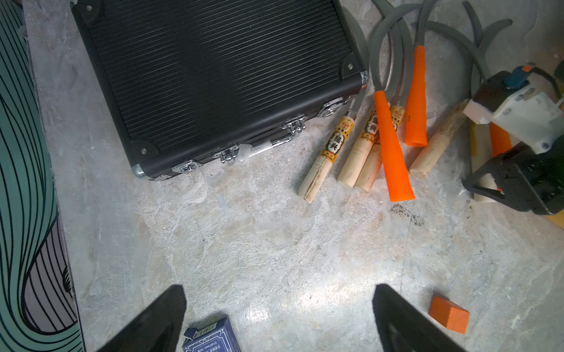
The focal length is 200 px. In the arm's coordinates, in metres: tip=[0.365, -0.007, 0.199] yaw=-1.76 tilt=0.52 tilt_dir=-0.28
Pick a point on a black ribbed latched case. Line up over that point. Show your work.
Black ribbed latched case: pixel (210, 71)
Where the gripper would land: (271, 223)
Error right in the image ≈ -0.070 m
Error up in the image ≈ 0.174 m
Image right, in the arm's axes = (cos(yaw), sin(yaw)) = (cos(-1.76), sin(-1.76)) = (-0.188, -0.982)
Image up, in the arm's axes = (-sin(yaw), cos(yaw)) = (0.982, -0.188)
Move = error right × image right + error up × image up = -0.070 × (-0.188, -0.982) + 0.174 × (0.982, -0.188) = (0.184, 0.036) m
Target = tip + move = (0.365, -0.007) + (0.184, 0.036) = (0.549, 0.029) m
Distance to move = √(0.184² + 0.036²) = 0.187 m
Lined up before the move (within 0.02 m)? 0.187 ≥ 0.02, so no
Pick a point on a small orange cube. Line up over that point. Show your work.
Small orange cube: pixel (453, 317)
Where the gripper would land: (271, 223)
Error right in the image ≈ 0.247 m
Error up in the image ≈ -0.119 m
Image right, in the arm's axes = (cos(yaw), sin(yaw)) = (cos(-1.76), sin(-1.76)) = (-0.188, -0.982)
Image up, in the arm's axes = (-sin(yaw), cos(yaw)) = (0.982, -0.188)
Move = error right × image right + error up × image up = 0.247 × (-0.188, -0.982) + (-0.119) × (0.982, -0.188) = (-0.163, -0.220) m
Target = tip + move = (0.365, -0.007) + (-0.163, -0.220) = (0.202, -0.227) m
Distance to move = √((-0.163)² + (-0.220)²) = 0.274 m
Lined up before the move (within 0.02 m)? 0.274 ≥ 0.02, so no
